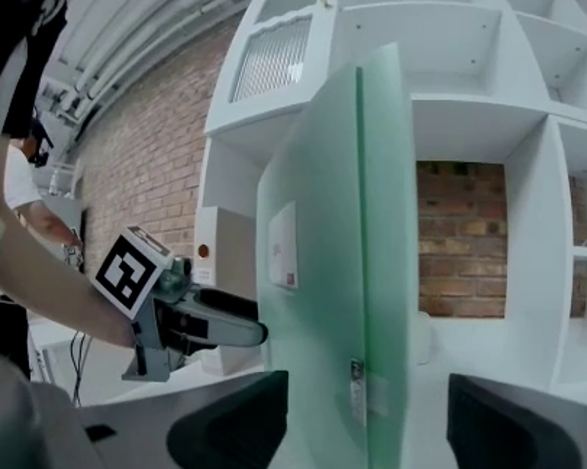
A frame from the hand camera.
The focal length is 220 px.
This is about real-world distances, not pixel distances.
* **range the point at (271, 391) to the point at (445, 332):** 53.2 centimetres
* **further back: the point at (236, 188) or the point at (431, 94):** the point at (236, 188)
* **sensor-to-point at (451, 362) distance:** 32.9 centimetres
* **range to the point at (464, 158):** 43.9 centimetres
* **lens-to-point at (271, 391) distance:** 7.5 centimetres
